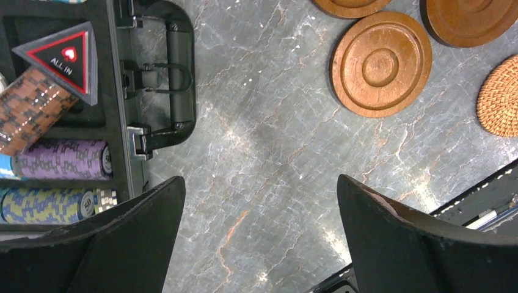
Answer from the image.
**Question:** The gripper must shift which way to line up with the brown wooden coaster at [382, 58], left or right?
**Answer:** In the photo, the brown wooden coaster at [382, 58] is found to the right of the gripper.

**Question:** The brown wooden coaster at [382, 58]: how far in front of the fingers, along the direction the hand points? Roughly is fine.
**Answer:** The approach-axis offset between the TCP and the brown wooden coaster at [382, 58] is 17 cm.

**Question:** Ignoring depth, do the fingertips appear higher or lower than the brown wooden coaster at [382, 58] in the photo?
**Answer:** In the photo, the fingertips appear lower than the brown wooden coaster at [382, 58].

